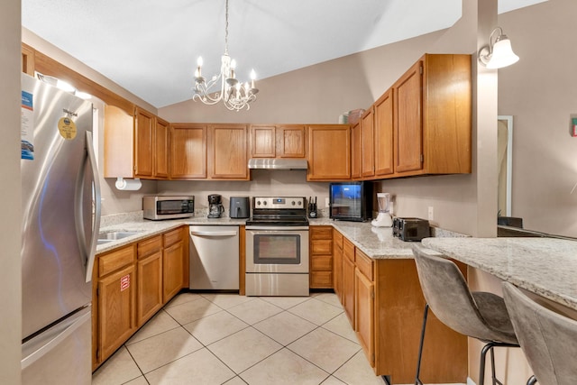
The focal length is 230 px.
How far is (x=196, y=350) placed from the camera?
185 cm

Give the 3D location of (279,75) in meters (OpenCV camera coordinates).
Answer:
(-0.13, -1.79, 3.52)

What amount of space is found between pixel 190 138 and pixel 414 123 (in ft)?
9.10

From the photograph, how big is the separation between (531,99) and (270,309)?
2.75 metres

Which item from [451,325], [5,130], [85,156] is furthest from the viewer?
[85,156]

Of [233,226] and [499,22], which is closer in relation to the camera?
[499,22]

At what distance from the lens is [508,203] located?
4.94ft

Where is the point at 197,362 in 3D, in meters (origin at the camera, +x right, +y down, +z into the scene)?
(-0.68, 1.27, 1.73)

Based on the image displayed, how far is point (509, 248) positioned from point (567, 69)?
3.66 feet

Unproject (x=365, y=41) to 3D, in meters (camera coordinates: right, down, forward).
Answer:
(1.02, -2.00, 3.06)

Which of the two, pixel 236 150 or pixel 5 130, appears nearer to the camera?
pixel 5 130

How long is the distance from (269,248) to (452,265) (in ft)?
6.95

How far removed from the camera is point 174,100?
3.41m

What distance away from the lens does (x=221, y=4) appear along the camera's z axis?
1990mm

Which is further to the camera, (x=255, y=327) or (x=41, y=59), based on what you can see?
(x=255, y=327)

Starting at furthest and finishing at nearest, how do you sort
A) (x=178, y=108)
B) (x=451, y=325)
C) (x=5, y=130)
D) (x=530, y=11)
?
(x=178, y=108), (x=530, y=11), (x=451, y=325), (x=5, y=130)

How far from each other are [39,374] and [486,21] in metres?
2.98

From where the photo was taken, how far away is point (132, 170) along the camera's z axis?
2.50 meters

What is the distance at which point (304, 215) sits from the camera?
321 centimetres

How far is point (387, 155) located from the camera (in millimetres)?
2090

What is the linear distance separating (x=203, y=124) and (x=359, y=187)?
7.48ft

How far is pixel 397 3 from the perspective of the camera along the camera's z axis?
2.27m

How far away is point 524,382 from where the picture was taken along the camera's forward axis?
118cm
